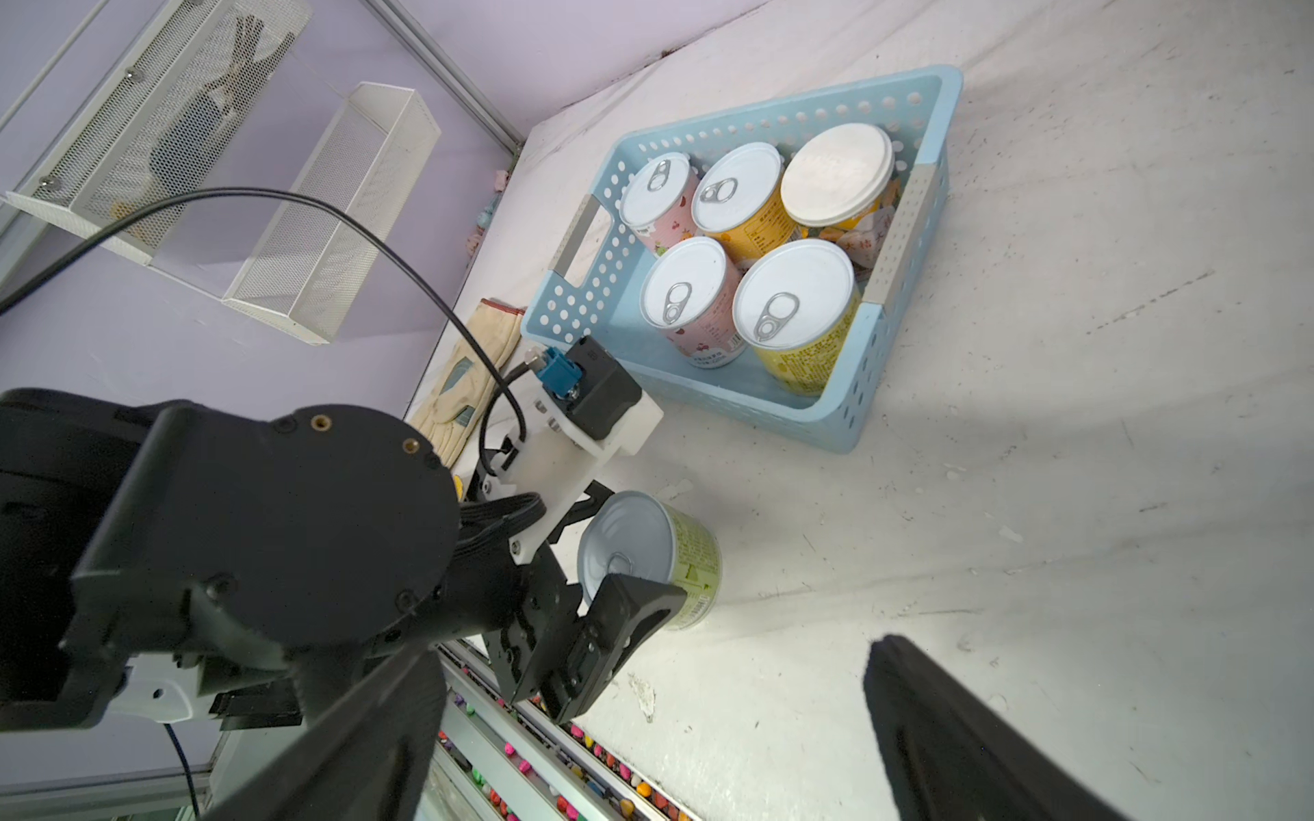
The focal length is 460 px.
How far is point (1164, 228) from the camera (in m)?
0.242
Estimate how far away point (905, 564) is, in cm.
25.2
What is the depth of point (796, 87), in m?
0.450
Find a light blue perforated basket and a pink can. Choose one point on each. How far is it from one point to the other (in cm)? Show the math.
Light blue perforated basket: at (910, 104), depth ≈ 28.1 cm
Pink can: at (686, 297), depth ≈ 33.9 cm
Offset in the image plane ≈ 16.4 cm
Depth offset = 33.9 - 28.1 = 5.8 cm
Distance = √(offset in the image plane² + depth offset²) = √(16.4² + 5.8²) = 17.4 cm
